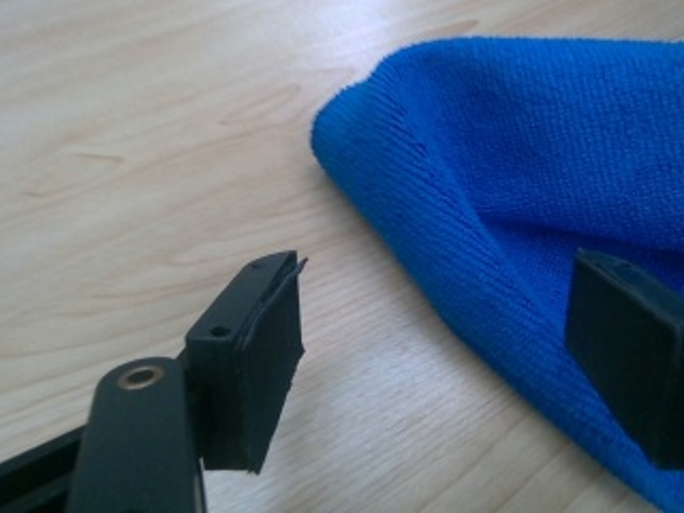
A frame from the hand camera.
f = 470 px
1. Pixel x=172, y=223 is how far from the camera? Answer in cm. Reply in plain English.
The distance between the lens and pixel x=172, y=223 is 16.1 cm.
2. Is it more than 21 cm from the camera to the cloth at x=616, y=140? (Y/N)
N
3. Does pixel x=261, y=323 sit beyond the 4 cm mark from the camera? (Y/N)
Y
4. Along the viewing direction, how far away is pixel x=268, y=214? Answer in cm. Reply in plain English.
Along the camera's viewing axis, pixel x=268, y=214 is 16.2 cm out.
5. I need to know which is nearer the camera, pixel x=663, y=443 or pixel x=261, y=39. Reply in plain English.
Looking at pixel x=663, y=443 and pixel x=261, y=39, the camera sits closer to pixel x=663, y=443.
6. depth from camera for pixel x=182, y=54
Answer in cm. Reply in plain English.
Pixel x=182, y=54 is at a depth of 20.5 cm.
7. Where along the depth axis is pixel x=591, y=351, counting from the camera? Answer in cm. Reply in plain English.
Relative to the camera, pixel x=591, y=351 sits at a depth of 8.5 cm.
8. Distance, the cloth at x=616, y=140 to pixel x=182, y=54? Answer in cm. Reply in plain English.
Straight-line distance, the cloth at x=616, y=140 to pixel x=182, y=54: 17.5 cm.
